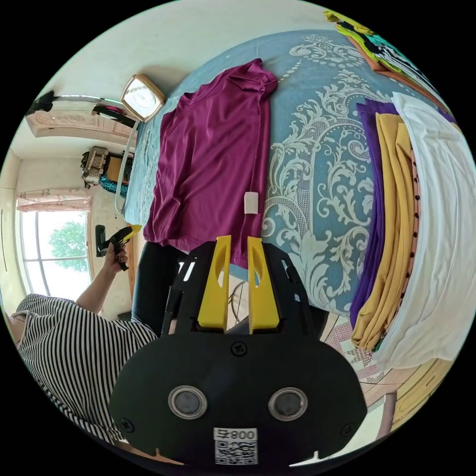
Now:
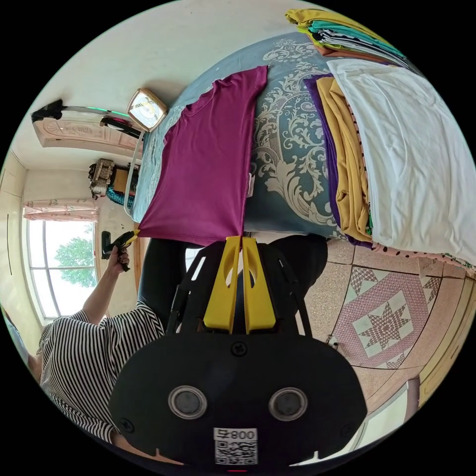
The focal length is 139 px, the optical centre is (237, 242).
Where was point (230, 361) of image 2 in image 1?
on the gripper
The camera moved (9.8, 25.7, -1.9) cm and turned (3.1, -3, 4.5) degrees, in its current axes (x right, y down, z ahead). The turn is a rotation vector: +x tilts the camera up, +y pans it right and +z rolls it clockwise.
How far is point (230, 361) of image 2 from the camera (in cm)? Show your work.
Same point in image 1: it moves with the camera, so can't triangulate
Depth by eye ≈ 4.1 cm
